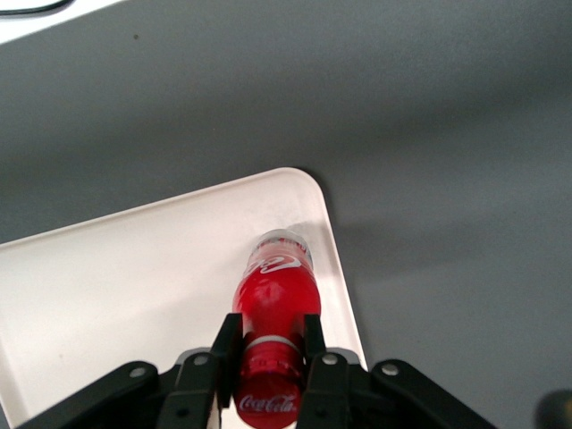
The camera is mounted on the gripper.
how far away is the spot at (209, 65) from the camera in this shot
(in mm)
308 millimetres
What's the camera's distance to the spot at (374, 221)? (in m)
0.321 metres
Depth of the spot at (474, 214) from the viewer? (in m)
0.317 metres
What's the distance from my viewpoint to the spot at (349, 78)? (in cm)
30.5 centimetres
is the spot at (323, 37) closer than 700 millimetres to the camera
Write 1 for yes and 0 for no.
1
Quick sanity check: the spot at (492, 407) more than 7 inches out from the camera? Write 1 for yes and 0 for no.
1
